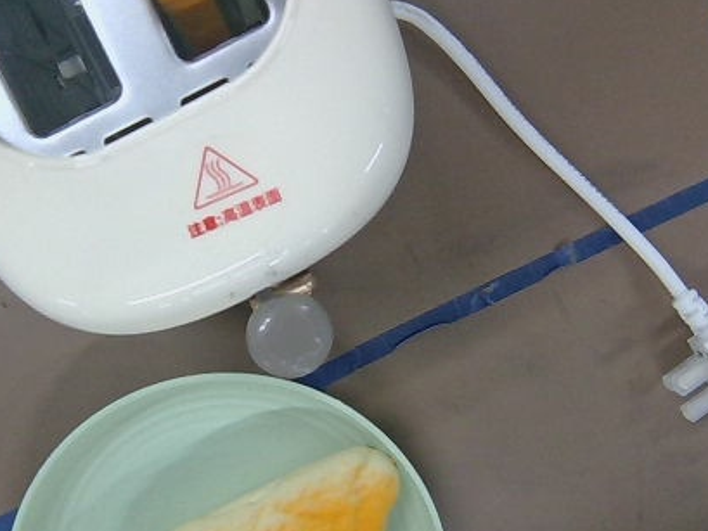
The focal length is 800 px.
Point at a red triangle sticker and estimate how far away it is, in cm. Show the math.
Pixel: (222, 175)
Edges: (200, 177), (251, 186)
Span in the image = sqrt((251 - 200)^2 + (186 - 177)^2) = 52 px
Real span: about 1.3 cm
Depth = focal length * real span / span in the image = 800 * 1.3 / 52 = 20.0 cm
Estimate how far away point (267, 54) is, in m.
0.201
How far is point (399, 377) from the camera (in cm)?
37.0
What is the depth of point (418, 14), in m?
0.342
